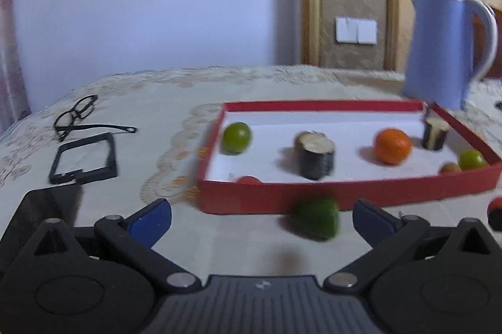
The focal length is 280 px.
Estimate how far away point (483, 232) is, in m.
0.067
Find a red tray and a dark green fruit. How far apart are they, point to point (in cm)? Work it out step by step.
Red tray: pixel (226, 196), depth ≈ 21.1 cm
Dark green fruit: pixel (236, 139), depth ≈ 30.3 cm
Gap in the image plane ≈ 4.3 cm
Depth gap = 30.3 − 21.1 = 9.2 cm
Distance = √(gap in the image plane² + depth gap²) = √(4.3² + 9.2²) = 10.2 cm
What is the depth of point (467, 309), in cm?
3.8
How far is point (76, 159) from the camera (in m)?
0.300
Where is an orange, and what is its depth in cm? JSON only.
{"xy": [392, 146], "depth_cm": 27.3}
